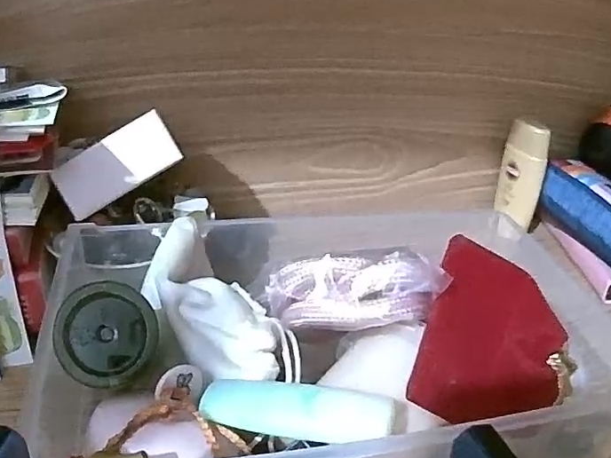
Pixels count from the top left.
If someone who confuses left with right were asked to point at the object on the right here, which would they point at, the dark green round lid or the mint tube?
Answer: the dark green round lid
Loading items starting from the right side of the image, is the dark green round lid loaded before or after the red pouch?
Answer: after
If you cut out the red pouch and the mint tube and pasted them in a row reversing their left-to-right order, which would be leftmost, the mint tube or the red pouch?
Answer: the red pouch
Splitting the photo down the middle, which half would be wrong to throw away if the white box near <116, 163> is needed, left or right?
Answer: left
